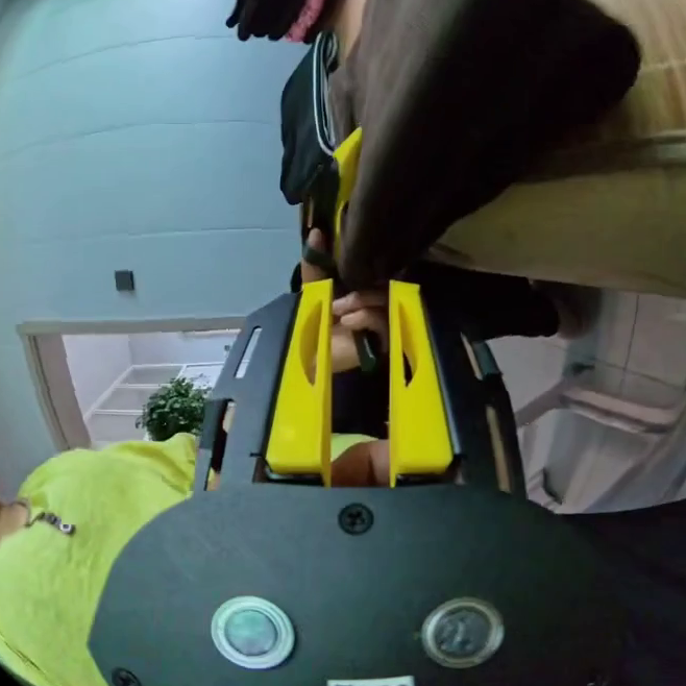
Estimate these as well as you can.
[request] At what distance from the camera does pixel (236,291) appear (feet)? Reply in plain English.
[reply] Pixel (236,291) has a depth from the camera of 5.2 ft.
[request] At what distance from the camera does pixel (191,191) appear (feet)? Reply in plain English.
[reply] Pixel (191,191) has a depth from the camera of 4.4 ft.
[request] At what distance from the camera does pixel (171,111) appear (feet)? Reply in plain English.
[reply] Pixel (171,111) has a depth from the camera of 3.7 ft.
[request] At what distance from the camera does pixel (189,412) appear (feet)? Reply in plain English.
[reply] Pixel (189,412) has a depth from the camera of 7.7 ft.
